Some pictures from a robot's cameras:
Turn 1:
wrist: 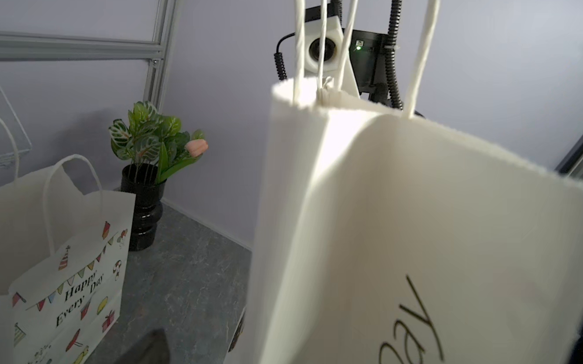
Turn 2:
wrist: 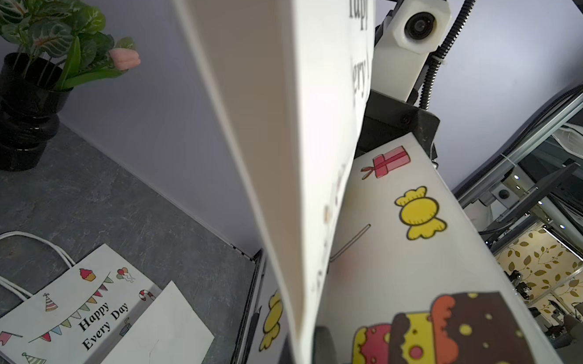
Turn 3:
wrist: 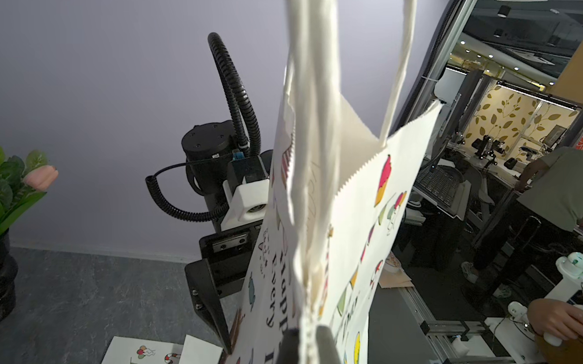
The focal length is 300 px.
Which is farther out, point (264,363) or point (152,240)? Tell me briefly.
Checking point (264,363) against point (152,240), the farther from the camera turns out to be point (152,240).
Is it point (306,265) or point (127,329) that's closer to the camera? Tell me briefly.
Of point (306,265) and point (127,329), the one in front from the camera's view is point (306,265).
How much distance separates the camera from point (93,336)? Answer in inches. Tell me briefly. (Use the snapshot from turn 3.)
Relative to the camera, point (93,336) sits at a depth of 23.9 inches.
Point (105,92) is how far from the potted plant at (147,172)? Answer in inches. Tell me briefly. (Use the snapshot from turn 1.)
Taking depth into account, the potted plant at (147,172) and point (105,92) are 8.3 inches apart.
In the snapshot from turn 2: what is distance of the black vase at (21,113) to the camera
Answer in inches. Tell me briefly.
From where the picture was taken, the black vase at (21,113) is about 19.8 inches away.
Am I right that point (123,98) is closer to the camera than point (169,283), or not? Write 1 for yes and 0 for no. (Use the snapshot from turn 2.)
0
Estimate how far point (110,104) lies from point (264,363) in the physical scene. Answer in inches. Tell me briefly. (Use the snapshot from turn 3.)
Between point (264,363) and point (110,104), the distance is 27.1 inches.
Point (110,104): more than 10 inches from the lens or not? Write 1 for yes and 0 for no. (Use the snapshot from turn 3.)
1
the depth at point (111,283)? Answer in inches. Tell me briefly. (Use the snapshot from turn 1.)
Measured from the camera, point (111,283) is 19.8 inches away.
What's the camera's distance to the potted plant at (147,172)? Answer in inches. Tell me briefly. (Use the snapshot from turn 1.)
Looking through the camera, the potted plant at (147,172) is about 27.1 inches away.
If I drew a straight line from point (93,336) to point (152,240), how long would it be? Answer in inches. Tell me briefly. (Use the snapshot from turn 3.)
The straight-line distance between point (93,336) and point (152,240) is 9.7 inches.
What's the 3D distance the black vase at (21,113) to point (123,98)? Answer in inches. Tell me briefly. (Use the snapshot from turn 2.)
The actual distance between the black vase at (21,113) and point (123,98) is close to 8.9 inches.
